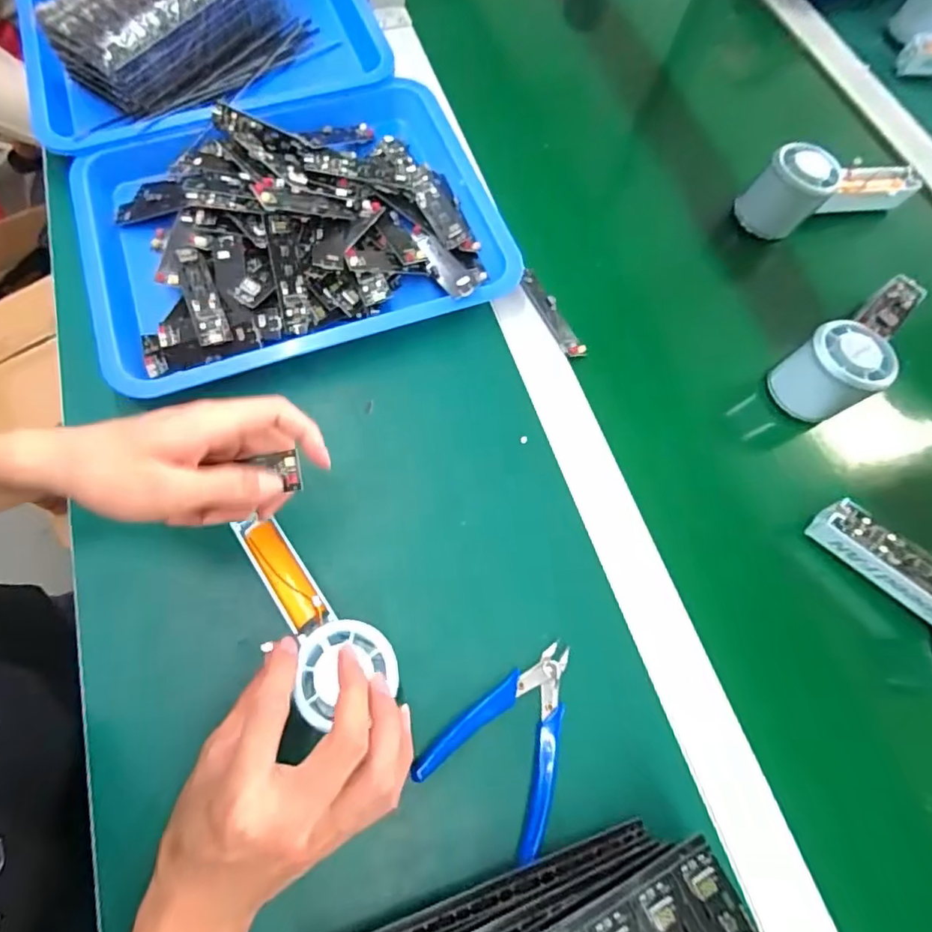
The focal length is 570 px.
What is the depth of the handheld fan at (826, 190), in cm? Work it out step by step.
Edge pixels: (732, 216), (910, 168)
Actual size: about 16.5 cm
Apparent size = sqrt((910 - 732)^2 + (216 - 168)^2) = 184 px
Distance = focal length * actual size / apparent size = 570 * 16.5 / 184 = 51.1 cm
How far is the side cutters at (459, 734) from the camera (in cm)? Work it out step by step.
Edge pixels: (558, 643), (519, 865)
Actual size: about 13.7 cm
Apparent size = sqrt((558 - 519)^2 + (865 - 643)^2) = 225 px
Distance = focal length * actual size / apparent size = 570 * 13.7 / 225 = 34.7 cm
